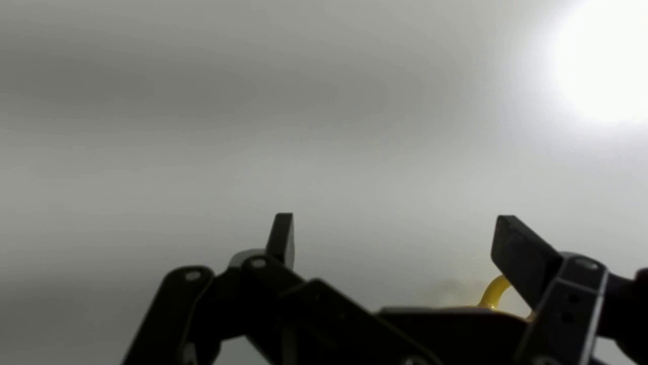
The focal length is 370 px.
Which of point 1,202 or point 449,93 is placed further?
point 449,93

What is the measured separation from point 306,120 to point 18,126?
201mm

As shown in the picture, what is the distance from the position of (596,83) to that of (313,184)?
1.186ft

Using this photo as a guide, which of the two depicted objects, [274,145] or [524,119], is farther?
[524,119]

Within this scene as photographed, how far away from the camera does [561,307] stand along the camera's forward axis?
8.9cm

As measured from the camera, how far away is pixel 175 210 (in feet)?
0.903

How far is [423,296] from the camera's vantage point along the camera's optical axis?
334 mm

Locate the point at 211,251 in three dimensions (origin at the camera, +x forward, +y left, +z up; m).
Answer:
(0.280, 0.086, -0.051)

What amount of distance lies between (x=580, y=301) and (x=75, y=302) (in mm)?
283

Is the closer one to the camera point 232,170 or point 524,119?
point 232,170

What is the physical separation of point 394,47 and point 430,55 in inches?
1.50

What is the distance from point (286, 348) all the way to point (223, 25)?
27.4cm

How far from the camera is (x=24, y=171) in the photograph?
24.8cm

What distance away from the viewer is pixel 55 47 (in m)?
0.259

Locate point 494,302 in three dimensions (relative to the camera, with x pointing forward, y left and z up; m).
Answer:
(0.338, -0.153, -0.108)

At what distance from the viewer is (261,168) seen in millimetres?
299

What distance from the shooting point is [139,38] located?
279 mm

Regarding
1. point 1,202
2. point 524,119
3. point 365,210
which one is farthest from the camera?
point 524,119

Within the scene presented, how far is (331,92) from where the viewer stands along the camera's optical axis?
1.064 ft

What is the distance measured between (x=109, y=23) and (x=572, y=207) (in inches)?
18.31

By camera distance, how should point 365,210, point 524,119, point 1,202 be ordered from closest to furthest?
point 1,202 < point 365,210 < point 524,119

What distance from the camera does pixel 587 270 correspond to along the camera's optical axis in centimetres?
11.2

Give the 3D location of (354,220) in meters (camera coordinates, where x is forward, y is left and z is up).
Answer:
(0.319, -0.024, -0.032)
